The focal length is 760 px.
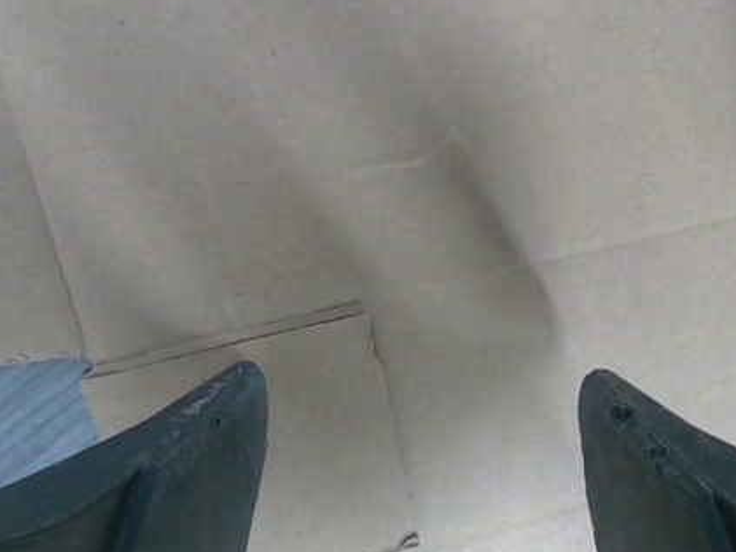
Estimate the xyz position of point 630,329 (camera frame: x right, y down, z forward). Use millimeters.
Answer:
(58, 12, 164)

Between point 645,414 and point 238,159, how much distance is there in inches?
3.35

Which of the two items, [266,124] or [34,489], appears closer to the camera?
[34,489]

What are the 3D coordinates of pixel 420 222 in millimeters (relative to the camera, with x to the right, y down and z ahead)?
(11, -11, 151)

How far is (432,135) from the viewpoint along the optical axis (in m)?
0.147

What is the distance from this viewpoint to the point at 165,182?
14.3cm

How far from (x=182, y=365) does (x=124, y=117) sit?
0.158ft

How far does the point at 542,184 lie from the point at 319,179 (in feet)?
0.149

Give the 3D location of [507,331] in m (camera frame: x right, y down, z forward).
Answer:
(0.030, 0.012, 0.160)

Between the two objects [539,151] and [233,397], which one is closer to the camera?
[233,397]

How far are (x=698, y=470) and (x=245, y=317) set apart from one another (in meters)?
0.092

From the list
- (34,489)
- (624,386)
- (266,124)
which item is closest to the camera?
(34,489)

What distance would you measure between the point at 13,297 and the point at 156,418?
51 mm

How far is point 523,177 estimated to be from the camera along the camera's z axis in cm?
15.2

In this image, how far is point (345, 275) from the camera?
15.2 centimetres

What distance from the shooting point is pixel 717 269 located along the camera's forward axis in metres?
0.163

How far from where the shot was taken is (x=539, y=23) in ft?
0.474

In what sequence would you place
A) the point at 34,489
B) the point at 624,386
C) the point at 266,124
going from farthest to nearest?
the point at 266,124 > the point at 624,386 > the point at 34,489

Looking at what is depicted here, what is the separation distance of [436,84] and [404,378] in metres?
0.060

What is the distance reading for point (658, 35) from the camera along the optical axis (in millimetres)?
148

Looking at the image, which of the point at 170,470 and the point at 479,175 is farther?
the point at 479,175

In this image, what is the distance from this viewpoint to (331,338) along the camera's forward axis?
15.5 centimetres

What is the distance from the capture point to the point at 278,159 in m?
0.145
